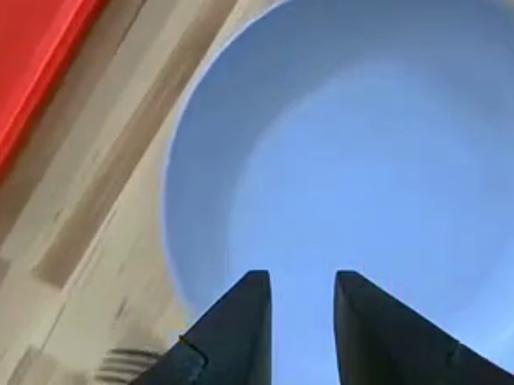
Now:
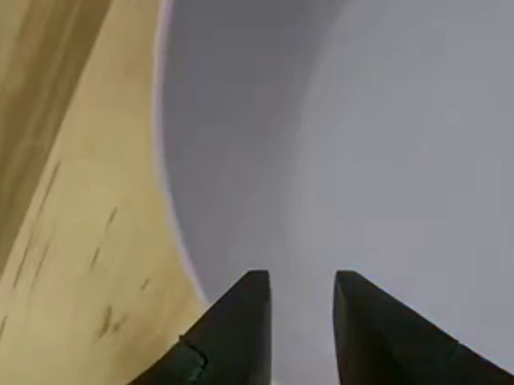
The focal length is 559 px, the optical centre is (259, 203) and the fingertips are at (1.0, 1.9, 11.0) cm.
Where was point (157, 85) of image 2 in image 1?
[168, 151]
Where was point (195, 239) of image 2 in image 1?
[178, 255]
